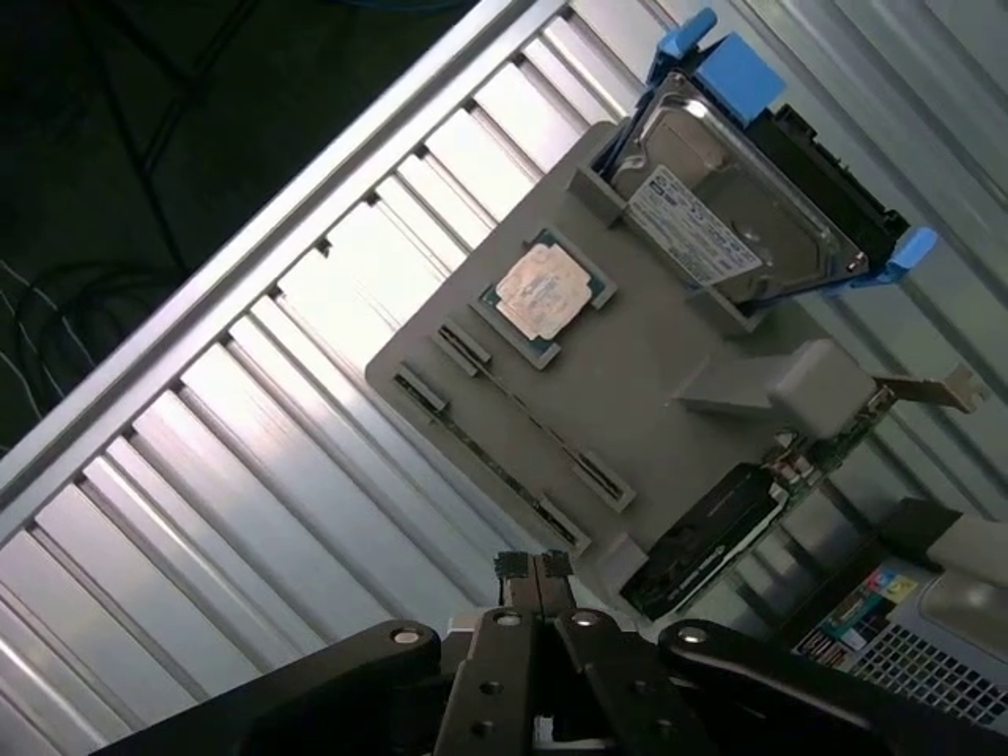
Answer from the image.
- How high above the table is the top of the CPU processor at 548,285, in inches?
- 1 inch
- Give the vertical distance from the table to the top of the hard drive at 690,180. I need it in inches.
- 6 inches
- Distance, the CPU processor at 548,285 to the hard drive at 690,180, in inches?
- 4 inches
